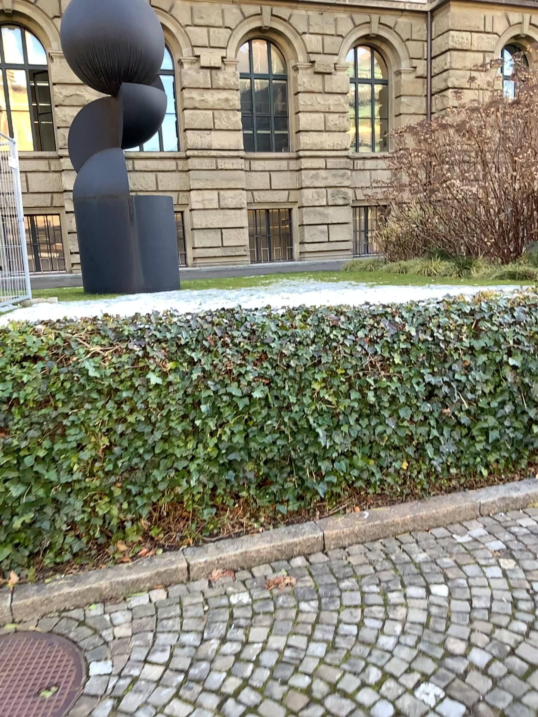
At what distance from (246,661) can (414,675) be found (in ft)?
2.13

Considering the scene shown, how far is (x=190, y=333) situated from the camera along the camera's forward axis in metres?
3.26

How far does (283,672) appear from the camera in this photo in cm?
229

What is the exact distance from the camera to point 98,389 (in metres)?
2.97

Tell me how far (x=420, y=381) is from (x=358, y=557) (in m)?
1.15

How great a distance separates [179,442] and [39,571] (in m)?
0.92

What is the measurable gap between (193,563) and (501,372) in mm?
2225

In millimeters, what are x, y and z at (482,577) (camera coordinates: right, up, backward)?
(1022, -1080, -2834)

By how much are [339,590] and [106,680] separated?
1083 millimetres

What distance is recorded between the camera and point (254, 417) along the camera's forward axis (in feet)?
10.7

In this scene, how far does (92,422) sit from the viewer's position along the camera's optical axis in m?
2.96

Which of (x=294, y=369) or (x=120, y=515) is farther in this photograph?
(x=294, y=369)

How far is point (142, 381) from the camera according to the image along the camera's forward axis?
9.98ft

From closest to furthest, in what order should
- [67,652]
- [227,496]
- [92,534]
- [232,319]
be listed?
[67,652]
[92,534]
[227,496]
[232,319]

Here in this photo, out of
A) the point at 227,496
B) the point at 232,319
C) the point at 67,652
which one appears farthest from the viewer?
the point at 232,319

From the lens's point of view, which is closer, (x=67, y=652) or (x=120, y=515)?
(x=67, y=652)

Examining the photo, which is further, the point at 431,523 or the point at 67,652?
the point at 431,523

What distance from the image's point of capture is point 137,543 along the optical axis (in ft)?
10.2

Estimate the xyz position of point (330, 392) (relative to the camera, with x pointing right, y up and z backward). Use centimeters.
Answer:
(36, -24, -340)

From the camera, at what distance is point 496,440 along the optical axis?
3.74 meters

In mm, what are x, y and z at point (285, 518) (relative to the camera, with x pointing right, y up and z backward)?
(101, -940, -3332)

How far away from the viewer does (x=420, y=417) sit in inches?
142

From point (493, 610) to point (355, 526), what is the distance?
0.87m
